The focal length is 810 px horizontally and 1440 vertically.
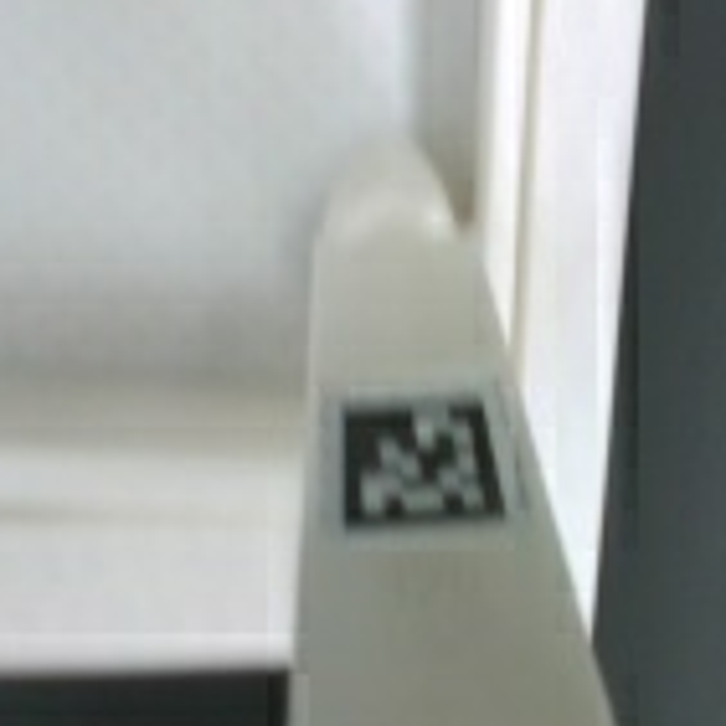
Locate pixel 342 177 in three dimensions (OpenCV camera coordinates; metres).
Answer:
(-0.005, -0.024, 0.192)

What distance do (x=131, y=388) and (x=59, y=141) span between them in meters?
0.035

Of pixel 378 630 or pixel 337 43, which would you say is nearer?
pixel 378 630

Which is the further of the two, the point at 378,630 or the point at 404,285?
the point at 404,285

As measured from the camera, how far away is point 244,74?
7.46 inches

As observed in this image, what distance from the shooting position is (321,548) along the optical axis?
90 millimetres

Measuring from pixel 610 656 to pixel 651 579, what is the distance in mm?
17

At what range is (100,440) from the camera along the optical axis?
18.0 cm

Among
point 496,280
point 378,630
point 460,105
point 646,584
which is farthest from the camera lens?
point 646,584

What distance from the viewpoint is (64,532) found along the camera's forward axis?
0.580ft

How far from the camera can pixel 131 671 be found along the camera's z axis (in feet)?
0.727

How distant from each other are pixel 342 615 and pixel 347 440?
23 mm

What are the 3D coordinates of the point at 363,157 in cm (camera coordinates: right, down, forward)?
(0.0, -2.7, 19.0)

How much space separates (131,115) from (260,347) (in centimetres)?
4.1

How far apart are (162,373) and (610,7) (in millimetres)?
115

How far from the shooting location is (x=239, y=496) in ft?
0.575

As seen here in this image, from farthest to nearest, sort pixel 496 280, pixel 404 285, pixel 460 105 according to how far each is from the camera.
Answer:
pixel 460 105 → pixel 496 280 → pixel 404 285

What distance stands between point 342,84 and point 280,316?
0.116 feet

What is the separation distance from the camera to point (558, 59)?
0.161 m

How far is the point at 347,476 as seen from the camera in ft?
0.325

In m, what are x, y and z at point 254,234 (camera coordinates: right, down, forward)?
(-0.025, -0.017, 0.197)

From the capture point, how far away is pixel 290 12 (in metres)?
0.187
